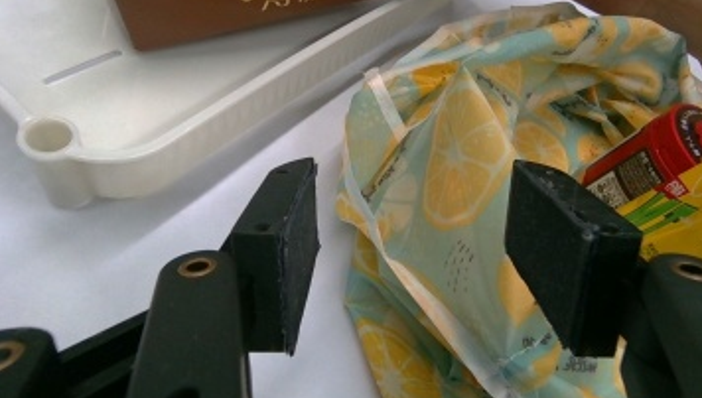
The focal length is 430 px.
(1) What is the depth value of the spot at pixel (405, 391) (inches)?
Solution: It's about 6.3 inches away.
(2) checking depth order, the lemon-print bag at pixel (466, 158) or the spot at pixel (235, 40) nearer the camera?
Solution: The nearer one is the lemon-print bag at pixel (466, 158).
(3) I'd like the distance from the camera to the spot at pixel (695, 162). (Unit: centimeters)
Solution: I'd say 19.8 centimeters.
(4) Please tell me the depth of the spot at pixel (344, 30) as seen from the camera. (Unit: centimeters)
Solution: Estimated at 21.0 centimeters.
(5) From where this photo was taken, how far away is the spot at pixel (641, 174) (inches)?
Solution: I'd say 8.7 inches.
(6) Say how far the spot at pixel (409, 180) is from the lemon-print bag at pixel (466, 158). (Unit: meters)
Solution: Roughly 0.039 meters in a straight line.
